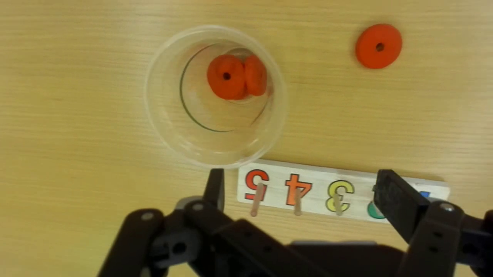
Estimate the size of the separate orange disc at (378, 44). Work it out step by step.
Real size ≈ 3.7 cm
Endpoints: (377, 24), (380, 68)
Size in pixels = sqrt((380 - 377)^2 + (68 - 24)^2) = 44 px
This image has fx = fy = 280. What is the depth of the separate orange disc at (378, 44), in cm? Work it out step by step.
Distance = focal length * real size / size in pixels = 280 * 3.7 / 44 = 23.5 cm
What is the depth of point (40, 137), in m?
0.341
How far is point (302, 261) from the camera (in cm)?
7.7
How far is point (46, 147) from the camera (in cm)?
34.6
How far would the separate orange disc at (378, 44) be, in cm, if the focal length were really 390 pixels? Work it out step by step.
Distance = focal length * real size / size in pixels = 390 * 3.7 / 44 = 32.8 cm
